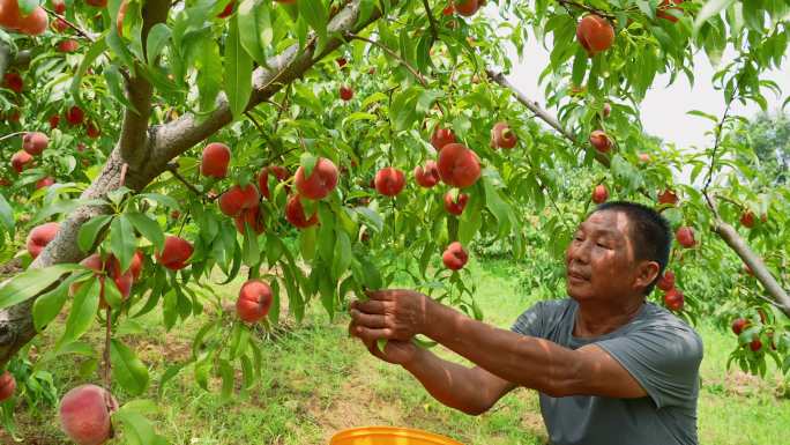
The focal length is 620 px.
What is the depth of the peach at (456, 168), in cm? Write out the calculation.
Edges: (459, 143), (459, 188)
Real size: about 8.4 cm
Size in pixels = 188 - 143 = 45 px
Distance = focal length * real size / size in pixels = 620 * 8.4 / 45 = 115.7 cm
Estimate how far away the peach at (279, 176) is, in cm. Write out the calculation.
Edges: (286, 167), (260, 194)
Real size: about 7.0 cm
Size in pixels = sqrt((286 - 260)^2 + (194 - 167)^2) = 37 px
Distance = focal length * real size / size in pixels = 620 * 7.0 / 37 = 117.3 cm
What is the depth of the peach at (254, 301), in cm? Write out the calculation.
Edges: (254, 279), (254, 323)
Real size: about 8.4 cm
Size in pixels = 323 - 279 = 44 px
Distance = focal length * real size / size in pixels = 620 * 8.4 / 44 = 118.4 cm
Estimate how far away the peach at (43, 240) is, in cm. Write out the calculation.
Edges: (58, 223), (28, 253)
Real size: about 7.7 cm
Size in pixels = sqrt((58 - 28)^2 + (253 - 223)^2) = 42 px
Distance = focal length * real size / size in pixels = 620 * 7.7 / 42 = 113.7 cm
